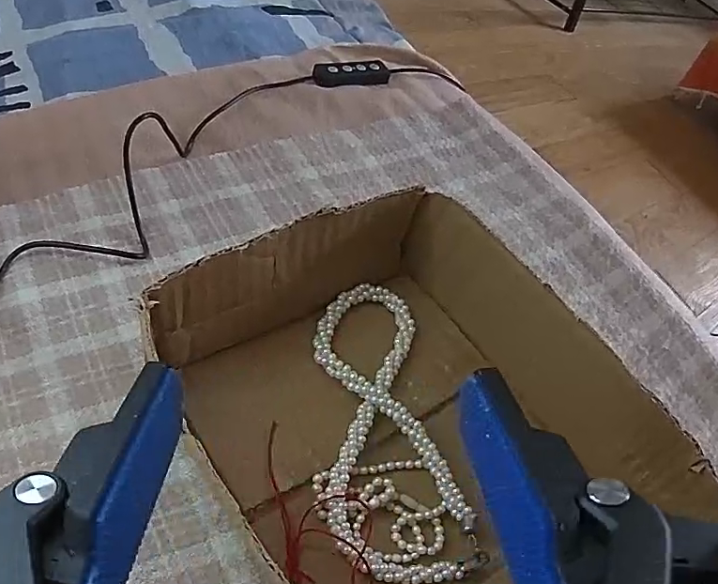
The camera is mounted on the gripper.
spatial distance point column 417, row 345 to point column 88, row 327 (millimeters): 172
spatial distance point column 224, row 322 to point column 242, row 19 (millimeters): 407
spatial distance point column 281, row 303 to point column 342, row 335 (millimeters): 36
